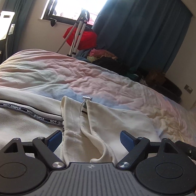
From the lens, the point at column 50, row 21 is about 1.3m away.
Seen from the camera, the bed at column 48, row 75 lies at a depth of 0.4m.
Taking depth into account, the bed at column 48, row 75 and the point at column 180, row 99 are 1.9m apart.
Measured from the camera, the point at column 106, row 21 is 1.3m away.
distance from the point at column 106, row 49 to the point at column 106, row 21 is roughly 0.4m
Between the point at column 107, row 67 and the point at column 106, row 49, the object deeper in the scene is the point at column 106, row 49.
The camera is separated from the point at column 158, row 59 by 1.8m.
